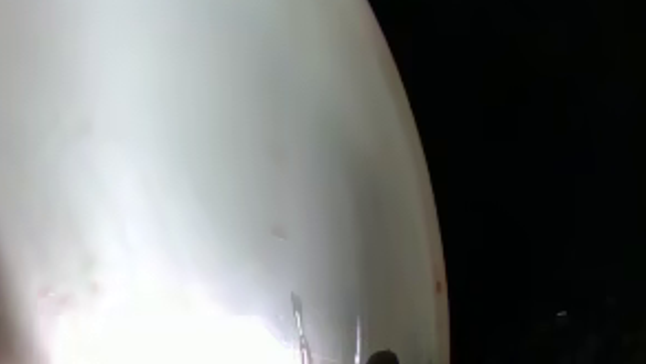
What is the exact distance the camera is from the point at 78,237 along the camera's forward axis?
0.368 feet

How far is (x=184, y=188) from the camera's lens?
0.346ft

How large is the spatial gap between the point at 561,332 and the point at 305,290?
37 millimetres

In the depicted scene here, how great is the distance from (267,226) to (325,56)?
0.03 meters

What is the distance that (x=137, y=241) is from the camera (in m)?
0.11

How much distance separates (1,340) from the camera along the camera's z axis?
11.9 cm

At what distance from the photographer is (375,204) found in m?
0.10

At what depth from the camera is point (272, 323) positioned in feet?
0.35

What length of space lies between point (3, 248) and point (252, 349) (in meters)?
0.04

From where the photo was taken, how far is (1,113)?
0.370ft

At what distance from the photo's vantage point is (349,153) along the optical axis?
9.6 centimetres

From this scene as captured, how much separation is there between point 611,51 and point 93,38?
0.237 ft

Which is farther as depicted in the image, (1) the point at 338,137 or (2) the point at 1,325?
(2) the point at 1,325

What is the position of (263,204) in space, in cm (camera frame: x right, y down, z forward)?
(-0.8, 0.3, 10.2)

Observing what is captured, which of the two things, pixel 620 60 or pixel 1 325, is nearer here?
pixel 620 60

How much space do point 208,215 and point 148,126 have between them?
0.050ft

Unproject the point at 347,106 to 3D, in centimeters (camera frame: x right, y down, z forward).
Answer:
(0.3, -1.0, 9.4)

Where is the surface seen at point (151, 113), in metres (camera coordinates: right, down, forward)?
(-0.024, -0.010, 0.105)

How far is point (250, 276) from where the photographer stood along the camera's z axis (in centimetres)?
10.5

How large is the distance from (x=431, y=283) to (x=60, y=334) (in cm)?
6.0
